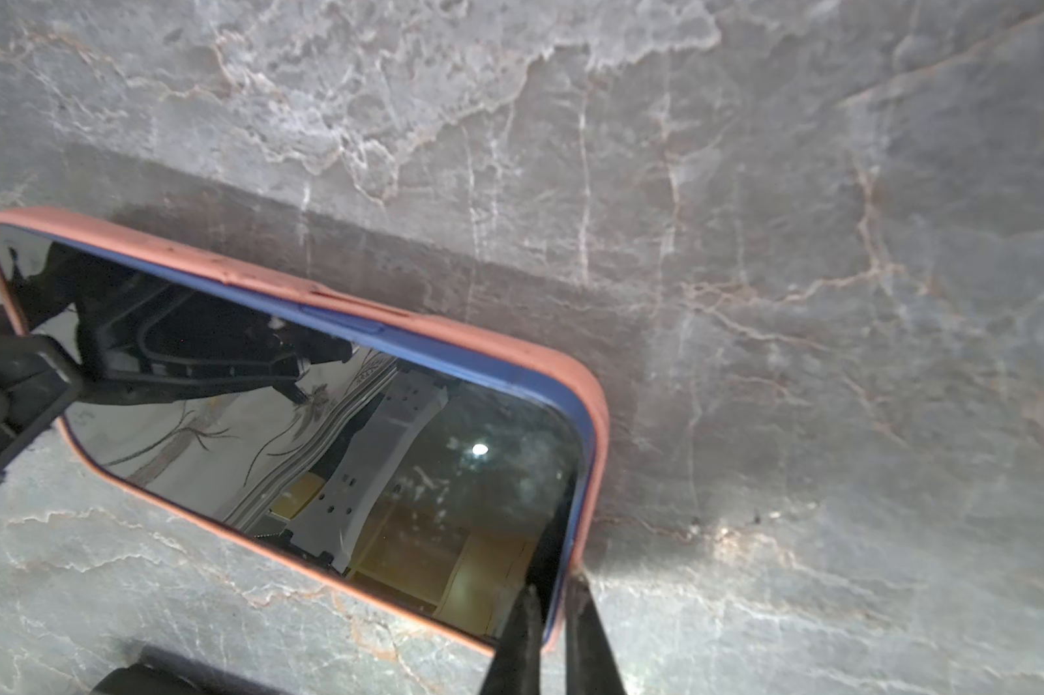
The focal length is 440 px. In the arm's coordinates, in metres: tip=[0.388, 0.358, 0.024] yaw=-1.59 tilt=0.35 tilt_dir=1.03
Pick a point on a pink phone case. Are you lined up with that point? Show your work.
Pink phone case: pixel (62, 224)
Where the gripper would land: (561, 569)
Error right in the picture ≈ -0.113 m
Error up in the picture ≈ 0.074 m
Picture right, in the arm's axes = (cos(yaw), sin(yaw)) = (cos(-1.59), sin(-1.59)) = (-0.019, -1.000)
Picture up, in the arm's axes = (-sin(yaw), cos(yaw)) = (1.000, -0.019)
Move = error right × picture right + error up × picture up = -0.113 × (-0.019, -1.000) + 0.074 × (1.000, -0.019) = (0.076, 0.112) m
New position = tip + move = (0.388, 0.358) + (0.076, 0.112) = (0.464, 0.470) m
Distance to move = √(0.076² + 0.112²) = 0.135 m
Lined up (within 0.02 m)? 0.135 ≥ 0.02, so no
